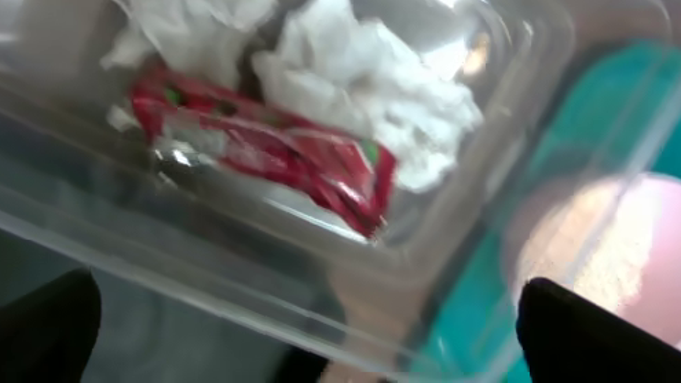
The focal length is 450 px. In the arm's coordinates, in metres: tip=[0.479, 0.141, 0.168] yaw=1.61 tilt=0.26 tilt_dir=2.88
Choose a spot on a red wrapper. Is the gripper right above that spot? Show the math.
Red wrapper: pixel (252, 137)
Going straight down, the gripper lands at: (288, 152)
Gap right in the picture ≈ -0.018 m
Gap up in the picture ≈ 0.008 m
Picture right, in the arm's axes = (cos(yaw), sin(yaw)) = (cos(1.61), sin(1.61)) = (-0.039, 0.999)
Picture up, in the arm's axes = (-sin(yaw), cos(yaw)) = (-0.999, -0.039)
Move = gap right × picture right + gap up × picture up = -0.018 × (-0.039, 0.999) + 0.008 × (-0.999, -0.039) = (-0.007, -0.018) m
Goal = tip + move = (0.479, 0.141) + (-0.007, -0.018) = (0.472, 0.123) m
Distance to move = √((-0.007)² + (-0.018)²) = 0.019 m
Lined up (within 0.02 m)? 0.019 < 0.02, so yes
